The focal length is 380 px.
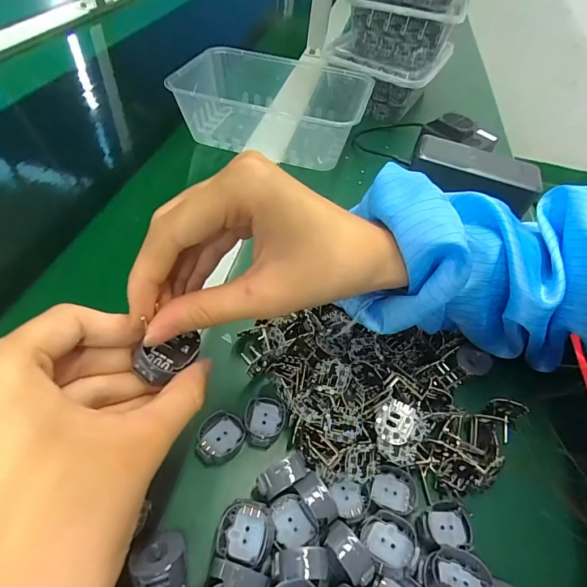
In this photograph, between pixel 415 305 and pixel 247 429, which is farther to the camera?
pixel 247 429

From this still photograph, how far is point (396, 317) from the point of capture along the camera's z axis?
19.5cm

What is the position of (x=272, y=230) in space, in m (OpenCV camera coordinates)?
(-0.008, -0.026, 0.153)

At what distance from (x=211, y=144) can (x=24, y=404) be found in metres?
0.402

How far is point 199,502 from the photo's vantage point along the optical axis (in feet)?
0.696

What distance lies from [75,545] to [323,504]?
0.128m

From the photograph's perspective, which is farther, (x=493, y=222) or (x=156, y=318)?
(x=493, y=222)

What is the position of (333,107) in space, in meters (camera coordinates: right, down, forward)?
(0.053, -0.248, 0.503)

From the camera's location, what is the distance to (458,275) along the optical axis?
0.572ft

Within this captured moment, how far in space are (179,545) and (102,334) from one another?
114 mm

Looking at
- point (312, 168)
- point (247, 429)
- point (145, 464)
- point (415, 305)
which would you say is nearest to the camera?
point (145, 464)

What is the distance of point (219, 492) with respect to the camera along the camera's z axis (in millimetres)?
218

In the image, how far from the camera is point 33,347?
0.407 ft

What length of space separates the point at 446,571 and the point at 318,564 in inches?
2.73

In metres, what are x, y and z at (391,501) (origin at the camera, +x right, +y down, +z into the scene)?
(0.057, 0.120, 0.217)

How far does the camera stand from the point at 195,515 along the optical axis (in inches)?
8.18

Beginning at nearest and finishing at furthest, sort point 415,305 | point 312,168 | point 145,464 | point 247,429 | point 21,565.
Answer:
1. point 21,565
2. point 145,464
3. point 415,305
4. point 247,429
5. point 312,168

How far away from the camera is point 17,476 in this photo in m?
0.102

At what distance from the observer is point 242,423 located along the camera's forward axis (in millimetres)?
235

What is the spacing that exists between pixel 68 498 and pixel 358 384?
0.167 meters

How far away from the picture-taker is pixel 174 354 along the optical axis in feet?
0.548

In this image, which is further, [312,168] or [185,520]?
[312,168]

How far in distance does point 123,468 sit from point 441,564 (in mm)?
173
